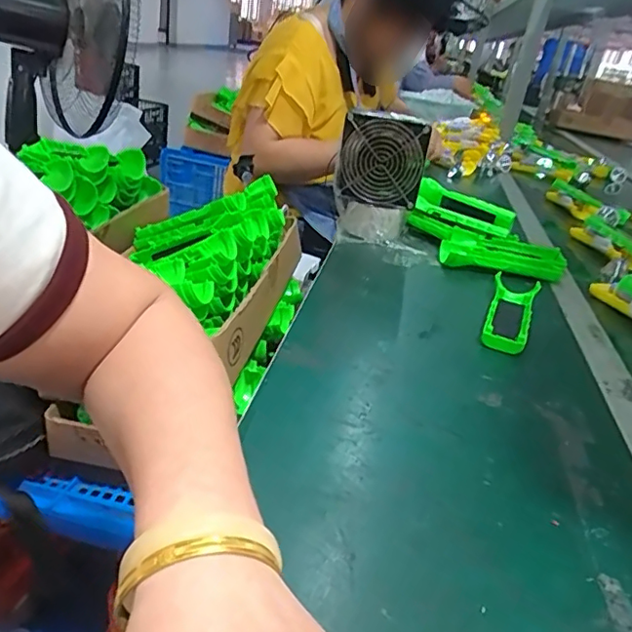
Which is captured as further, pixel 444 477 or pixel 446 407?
pixel 446 407

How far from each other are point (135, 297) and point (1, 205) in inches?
3.76

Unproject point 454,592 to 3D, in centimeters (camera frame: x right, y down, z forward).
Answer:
(7.7, 15.3, 31.1)

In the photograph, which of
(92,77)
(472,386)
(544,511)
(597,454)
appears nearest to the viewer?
(544,511)

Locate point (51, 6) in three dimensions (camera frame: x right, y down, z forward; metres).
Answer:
(-0.524, -0.613, 1.109)

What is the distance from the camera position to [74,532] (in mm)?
554

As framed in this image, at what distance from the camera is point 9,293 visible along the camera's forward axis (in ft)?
0.780

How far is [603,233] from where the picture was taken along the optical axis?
3.276ft

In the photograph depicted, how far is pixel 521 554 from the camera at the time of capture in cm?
34.1

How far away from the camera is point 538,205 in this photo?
4.527 ft

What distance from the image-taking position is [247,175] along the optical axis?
1149 millimetres

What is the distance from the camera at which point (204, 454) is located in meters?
0.243

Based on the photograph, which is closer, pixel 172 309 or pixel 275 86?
pixel 172 309

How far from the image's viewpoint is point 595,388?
54.1 centimetres

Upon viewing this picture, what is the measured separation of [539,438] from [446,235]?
45.6cm

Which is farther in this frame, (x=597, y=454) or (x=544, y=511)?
(x=597, y=454)

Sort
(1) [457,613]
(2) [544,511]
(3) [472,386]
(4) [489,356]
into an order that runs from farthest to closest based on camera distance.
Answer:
(4) [489,356] → (3) [472,386] → (2) [544,511] → (1) [457,613]

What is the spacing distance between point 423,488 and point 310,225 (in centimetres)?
105.4

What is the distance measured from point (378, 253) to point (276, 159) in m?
0.631

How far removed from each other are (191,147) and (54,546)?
182.7 centimetres

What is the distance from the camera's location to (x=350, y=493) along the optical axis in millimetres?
367

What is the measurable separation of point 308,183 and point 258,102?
0.241 m

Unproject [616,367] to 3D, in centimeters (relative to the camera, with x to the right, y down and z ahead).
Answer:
(31.3, 5.3, 58.2)
